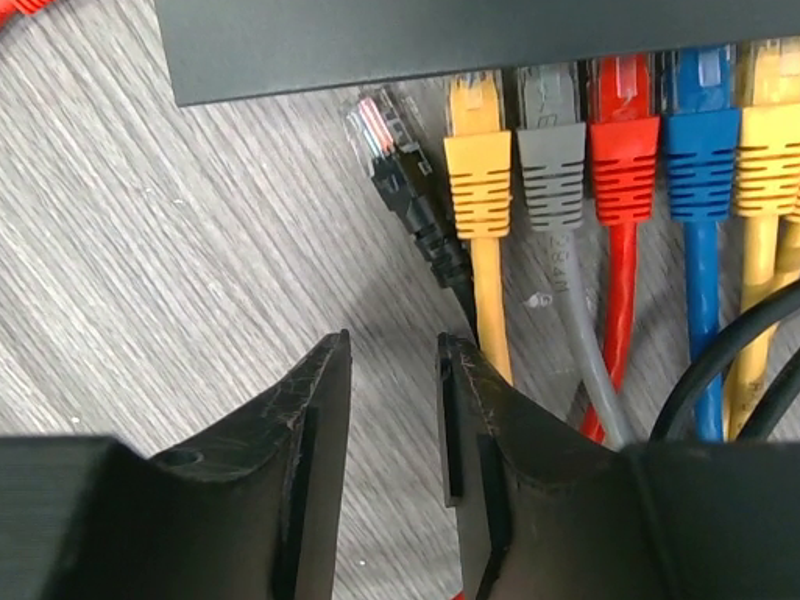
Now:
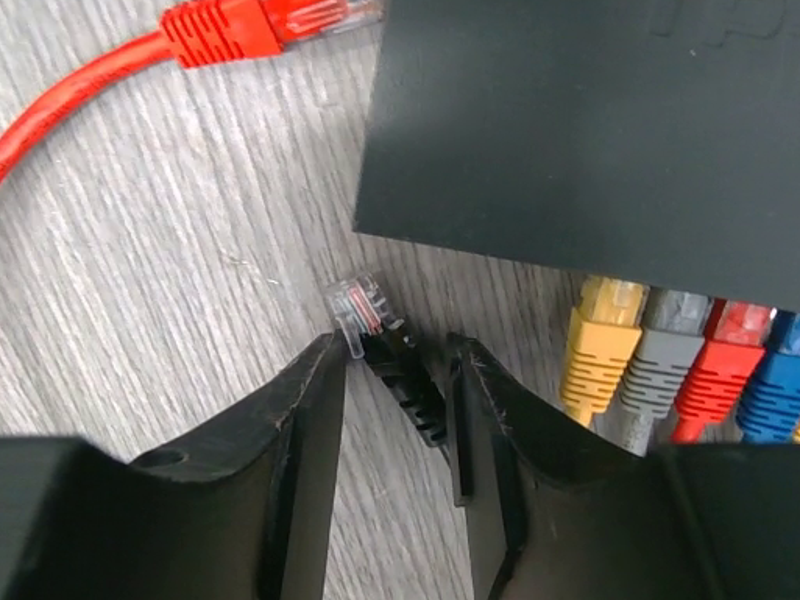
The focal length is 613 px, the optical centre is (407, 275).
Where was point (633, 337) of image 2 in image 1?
[504, 141]
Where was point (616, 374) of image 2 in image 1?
[502, 188]
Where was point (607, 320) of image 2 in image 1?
[469, 130]
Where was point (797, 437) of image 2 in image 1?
[738, 209]
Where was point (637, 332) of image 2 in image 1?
[506, 135]
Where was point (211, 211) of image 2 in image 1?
[104, 149]
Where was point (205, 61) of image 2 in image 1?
[40, 0]
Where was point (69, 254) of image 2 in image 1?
[5, 228]
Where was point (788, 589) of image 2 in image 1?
on the gripper
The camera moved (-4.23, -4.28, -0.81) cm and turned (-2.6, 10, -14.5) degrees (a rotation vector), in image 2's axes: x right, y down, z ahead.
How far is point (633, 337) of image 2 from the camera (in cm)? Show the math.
Same point in image 1: (504, 141)
Lens distortion: small
With the camera's turn undone = (504, 141) rotated by (2.6, -10, 14.5) degrees = (431, 129)
Shift in y = 129 - 337 = -208 px
Pixels from centre = 129 - 275 = -146 px
Depth = (focal length * move down - pixels from centre * move ahead) / shift = (613 * (-4.28) - (-146) * (-0.81)) / (-208) = (-2623.64 - 118.26) / (-208) = -2741.9 / (-208) = 13.2 cm
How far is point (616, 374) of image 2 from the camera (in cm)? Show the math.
Same point in image 1: (502, 188)
Lens distortion: small
With the camera's turn undone = (502, 188) rotated by (2.6, -10, 14.5) degrees = (418, 174)
Shift in y = 174 - 374 = -200 px
Pixels from centre = 174 - 275 = -101 px
Depth = (focal length * move down - pixels from centre * move ahead) / shift = (613 * (-4.28) - (-101) * (-0.81)) / (-200) = (-2623.64 - 81.81) / (-200) = -2705.45 / (-200) = 13.5 cm
